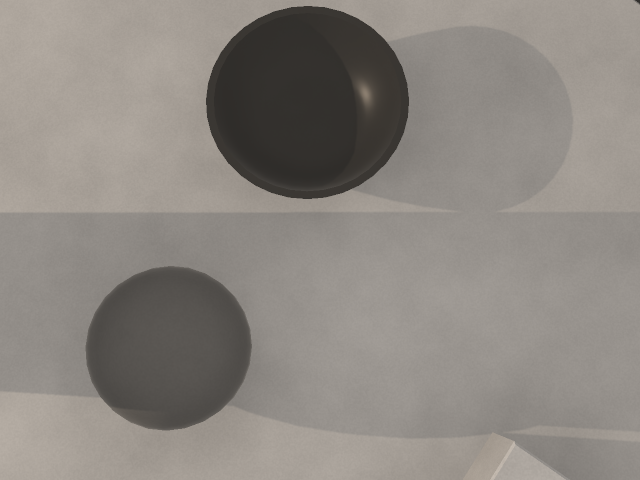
1. does the ball located at (x=168, y=348) exceed 9 centimeters in distance from the camera
1) No
2) Yes
2)
2. does the surface at (x=137, y=338) exceed 32 centimeters in distance from the camera
1) No
2) Yes
1)
3. does the bowl located at (x=307, y=102) exceed 10 centimeters in distance from the camera
1) Yes
2) No
1)
4. does the surface at (x=374, y=285) exceed 13 centimeters in distance from the camera
1) Yes
2) No
1)
5. does the surface at (x=346, y=171) exceed 20 centimeters in distance from the camera
1) No
2) Yes
2)
